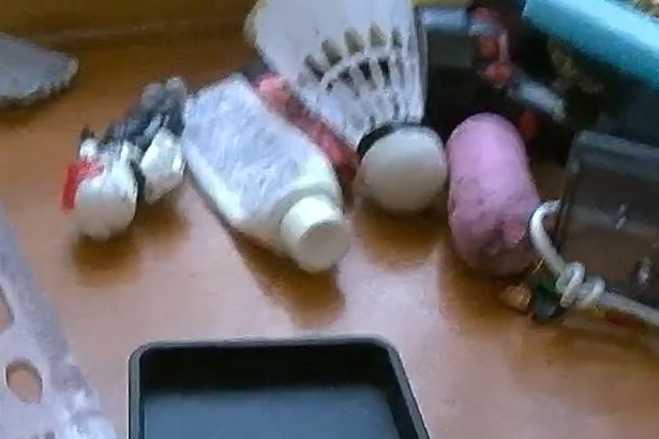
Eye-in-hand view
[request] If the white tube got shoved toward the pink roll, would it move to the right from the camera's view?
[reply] yes
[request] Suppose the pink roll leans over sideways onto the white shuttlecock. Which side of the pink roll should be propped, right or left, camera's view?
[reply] left
